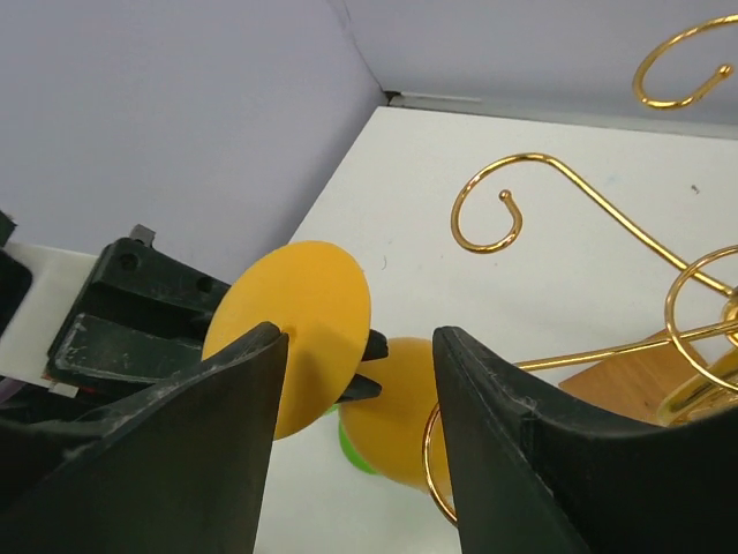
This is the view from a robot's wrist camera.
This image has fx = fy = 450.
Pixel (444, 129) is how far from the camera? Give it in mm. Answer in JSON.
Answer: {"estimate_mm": 725}
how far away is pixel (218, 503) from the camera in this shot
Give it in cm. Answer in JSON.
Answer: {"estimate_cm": 8.4}
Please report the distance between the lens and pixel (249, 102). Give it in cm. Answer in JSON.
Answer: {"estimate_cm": 67.9}
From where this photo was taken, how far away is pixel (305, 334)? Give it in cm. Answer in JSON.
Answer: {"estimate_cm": 15.8}
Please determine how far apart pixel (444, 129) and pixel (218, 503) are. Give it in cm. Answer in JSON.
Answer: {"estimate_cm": 71.3}
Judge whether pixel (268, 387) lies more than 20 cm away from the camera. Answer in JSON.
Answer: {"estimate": false}
